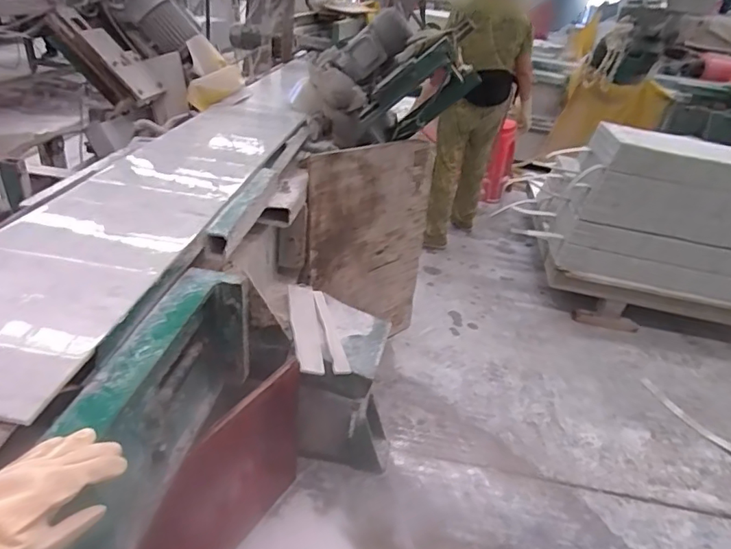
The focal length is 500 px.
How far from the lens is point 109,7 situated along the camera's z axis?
1565mm

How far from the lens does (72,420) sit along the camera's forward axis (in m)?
0.565

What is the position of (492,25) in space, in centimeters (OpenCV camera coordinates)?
(52.1, -102.1, 206.0)

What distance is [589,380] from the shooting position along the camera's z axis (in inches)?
72.19

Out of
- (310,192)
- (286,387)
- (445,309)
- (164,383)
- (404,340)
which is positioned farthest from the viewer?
(445,309)

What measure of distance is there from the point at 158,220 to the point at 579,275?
66.88 inches

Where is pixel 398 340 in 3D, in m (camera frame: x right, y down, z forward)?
(0.125, 0.247, 1.895)

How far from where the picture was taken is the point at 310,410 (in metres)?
1.280

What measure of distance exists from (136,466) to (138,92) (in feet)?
3.917

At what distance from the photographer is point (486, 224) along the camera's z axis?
9.123 feet

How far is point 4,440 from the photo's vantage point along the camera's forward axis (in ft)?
1.746

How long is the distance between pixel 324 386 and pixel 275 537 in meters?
0.376

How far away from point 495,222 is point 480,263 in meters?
0.383

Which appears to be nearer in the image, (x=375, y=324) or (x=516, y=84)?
(x=375, y=324)

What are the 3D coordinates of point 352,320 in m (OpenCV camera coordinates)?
(-0.037, 0.126, 1.395)

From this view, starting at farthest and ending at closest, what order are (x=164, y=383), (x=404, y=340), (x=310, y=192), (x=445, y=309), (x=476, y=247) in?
1. (x=476, y=247)
2. (x=445, y=309)
3. (x=404, y=340)
4. (x=310, y=192)
5. (x=164, y=383)

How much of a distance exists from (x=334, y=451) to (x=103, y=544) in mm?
806

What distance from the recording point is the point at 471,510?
4.413 ft

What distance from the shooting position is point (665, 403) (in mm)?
1732

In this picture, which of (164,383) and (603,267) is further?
(603,267)

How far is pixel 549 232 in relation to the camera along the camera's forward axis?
2089 millimetres

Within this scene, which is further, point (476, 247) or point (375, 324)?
point (476, 247)

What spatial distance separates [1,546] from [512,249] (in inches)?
96.54
